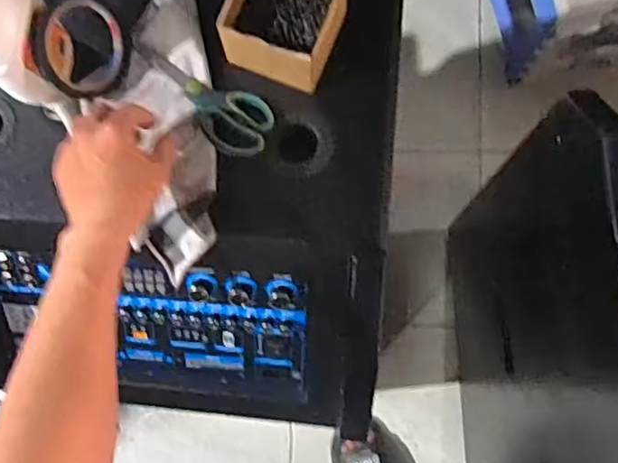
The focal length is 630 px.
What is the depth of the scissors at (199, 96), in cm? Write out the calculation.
Opposite edges: (134, 48), (273, 114)
True span across the view ≈ 15.5 cm
Span in the image = √((273 - 134)² + (114 - 48)²) = 154 px
Distance from the camera = focal length · true span / span in the image = 630 · 15.5 / 154 = 63.4 cm
